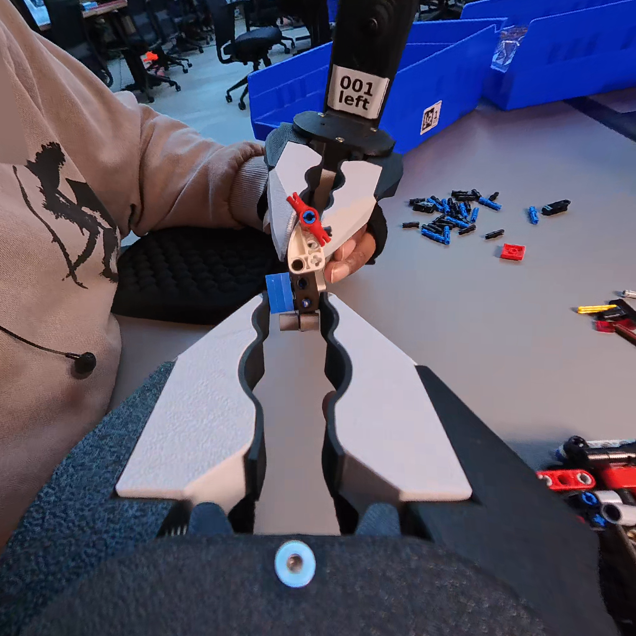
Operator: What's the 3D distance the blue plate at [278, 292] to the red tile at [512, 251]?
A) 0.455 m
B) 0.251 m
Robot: B) 0.251 m
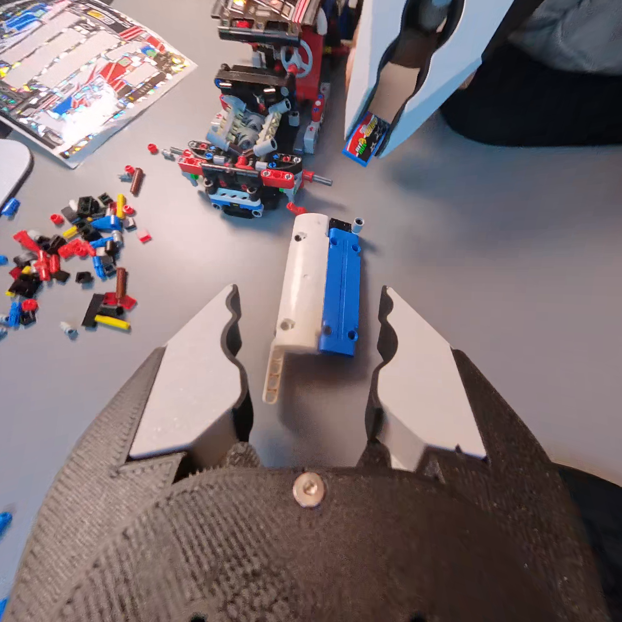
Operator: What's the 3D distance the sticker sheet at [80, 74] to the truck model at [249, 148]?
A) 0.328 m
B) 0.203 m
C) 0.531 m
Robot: B) 0.203 m
